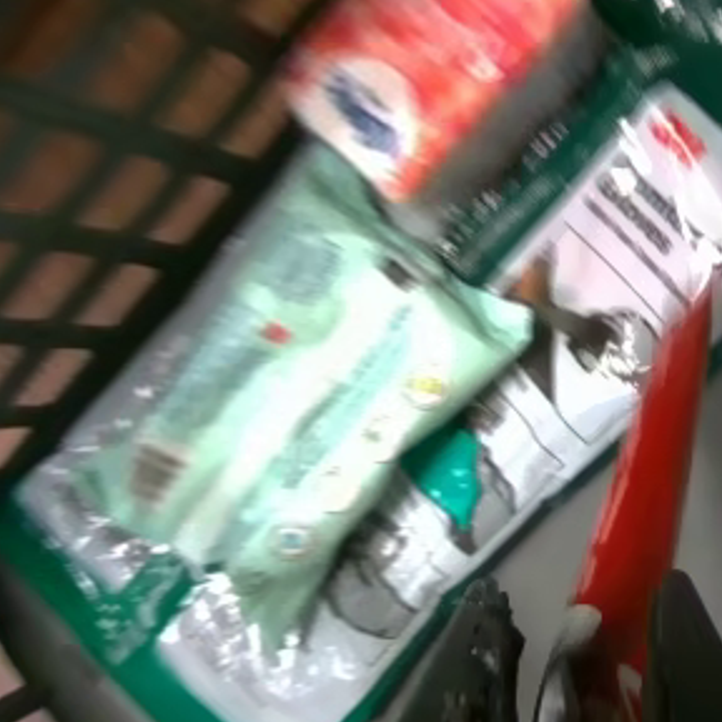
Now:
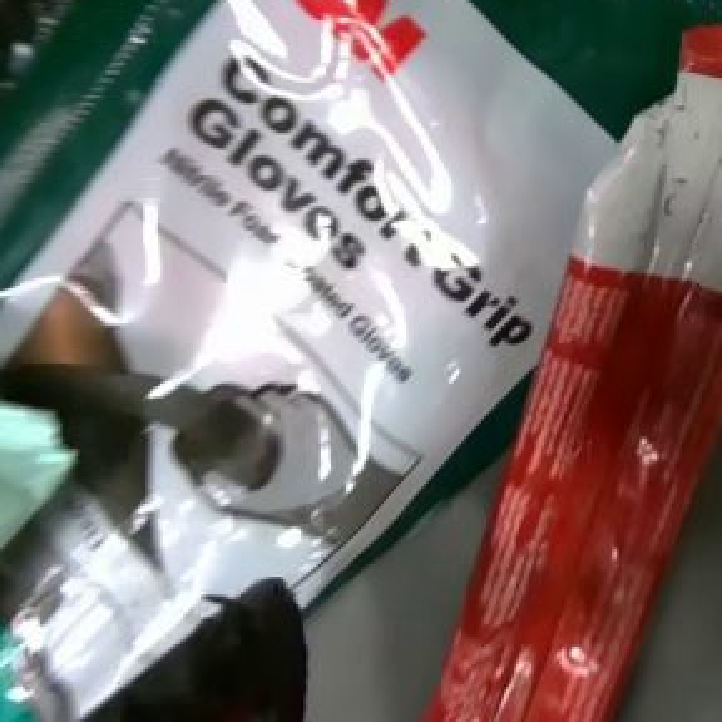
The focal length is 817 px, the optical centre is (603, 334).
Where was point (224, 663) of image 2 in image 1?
on the gripper
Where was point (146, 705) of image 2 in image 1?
on the gripper
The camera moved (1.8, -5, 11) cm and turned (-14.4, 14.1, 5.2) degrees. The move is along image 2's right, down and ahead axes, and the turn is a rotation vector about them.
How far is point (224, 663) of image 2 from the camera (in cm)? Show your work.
In image 1: it moves with the camera, so can't triangulate
Depth by eye ≈ 7.0 cm
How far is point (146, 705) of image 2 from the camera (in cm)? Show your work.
In image 1: it moves with the camera, so can't triangulate
Depth by eye ≈ 6.3 cm
